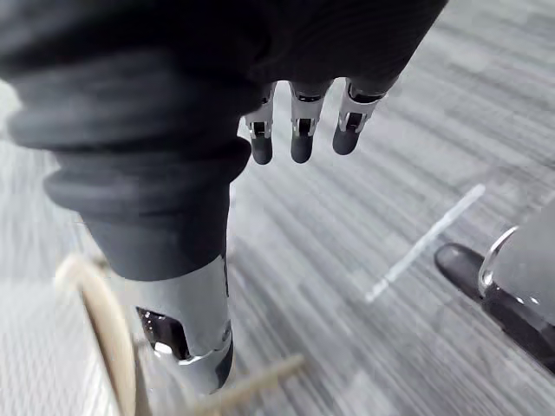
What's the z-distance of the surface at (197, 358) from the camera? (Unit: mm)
Roughly 76 millimeters.
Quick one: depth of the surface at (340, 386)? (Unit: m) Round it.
Roughly 0.57 meters.
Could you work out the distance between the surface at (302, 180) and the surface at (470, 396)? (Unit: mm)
Roughly 572 millimeters.
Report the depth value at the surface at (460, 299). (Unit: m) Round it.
Roughly 0.51 meters.
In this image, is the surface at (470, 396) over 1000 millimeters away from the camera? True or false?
False.
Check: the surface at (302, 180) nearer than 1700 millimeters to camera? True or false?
True.
